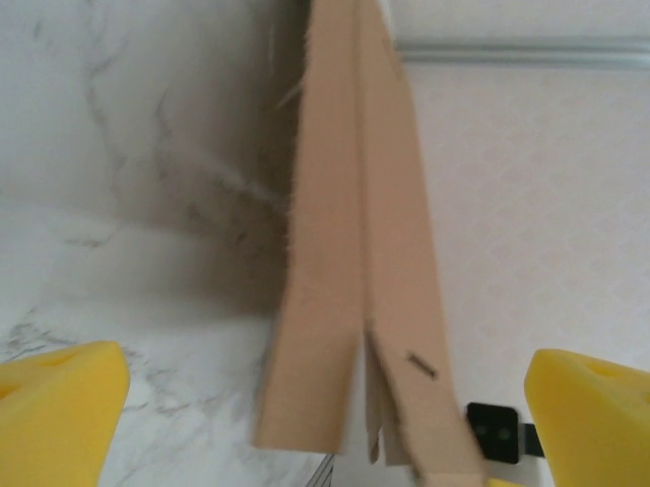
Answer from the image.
Question: how far between the point at [448, 152] and the cardboard at [345, 294]
[centimetres]
Answer: Looks like 61.6 centimeters.

Question: how far between the point at [272, 322] and the point at [510, 272]
[centimetres]
Answer: Looks like 47.4 centimeters.

Question: how far between the point at [350, 169] and the point at [113, 355]
[centimetres]
Answer: Looks like 13.3 centimeters.

Question: how far between the point at [288, 299] and the point at [472, 206]
[centimetres]
Answer: Looks like 62.3 centimeters.

Question: Camera distance of the cardboard at [345, 294] in centimetres?
Answer: The cardboard at [345, 294] sits about 15.1 centimeters away.

Question: Could you check which is nearer to the camera, the point at [448, 152] or the point at [288, 299]?
Answer: That's the point at [288, 299].

Question: Depth of the point at [350, 169] from the viewer in centimetres?
Answer: Looks like 19.1 centimeters.

Question: distance from camera to the point at [113, 355] in centimetres?
Answer: It's roughly 8.9 centimeters from the lens.

